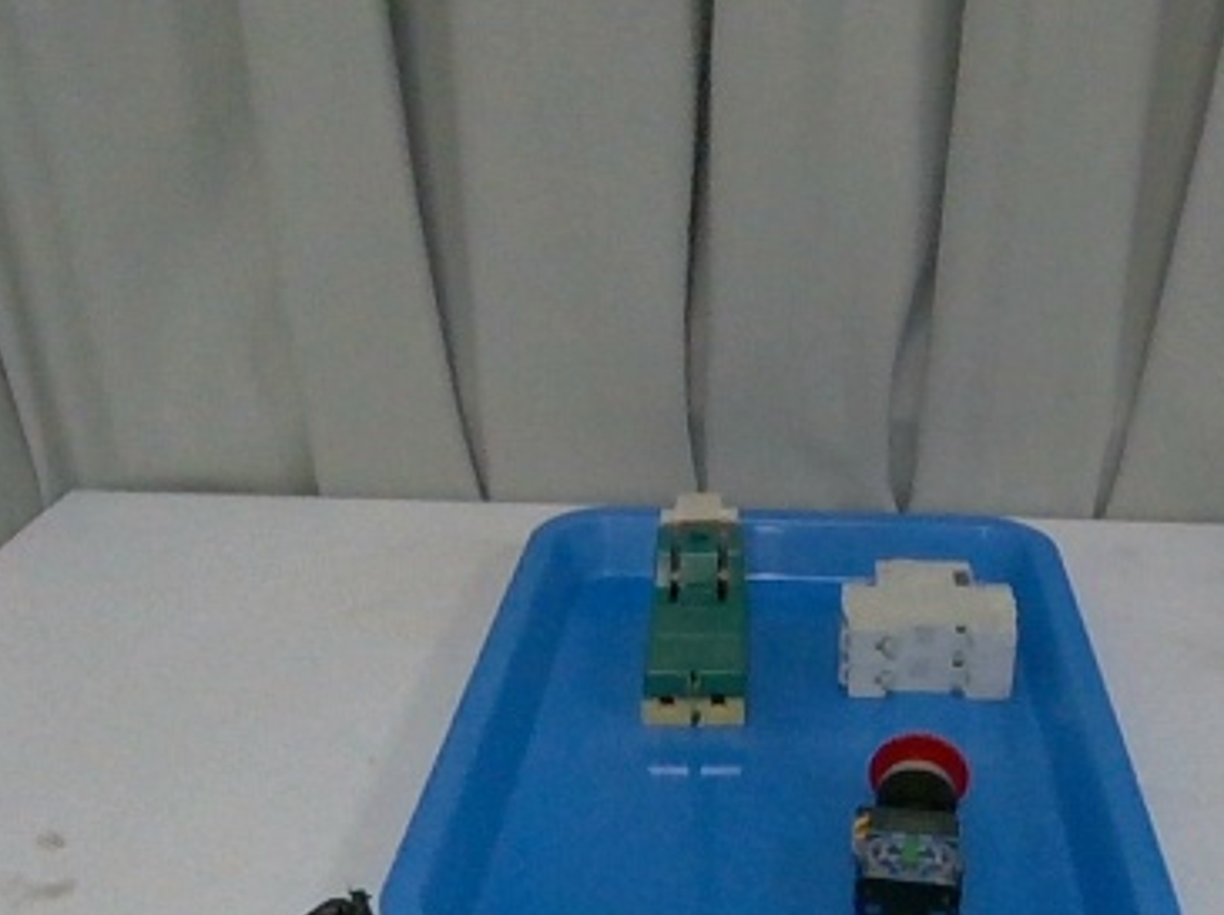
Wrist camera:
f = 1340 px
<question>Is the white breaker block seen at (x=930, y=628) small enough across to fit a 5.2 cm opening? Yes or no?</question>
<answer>No.</answer>
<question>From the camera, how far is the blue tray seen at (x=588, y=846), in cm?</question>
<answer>Around 50.6 cm.</answer>
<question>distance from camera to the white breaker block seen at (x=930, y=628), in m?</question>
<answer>Around 0.577 m.</answer>
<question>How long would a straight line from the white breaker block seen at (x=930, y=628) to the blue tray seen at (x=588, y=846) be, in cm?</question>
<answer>Around 17.5 cm.</answer>
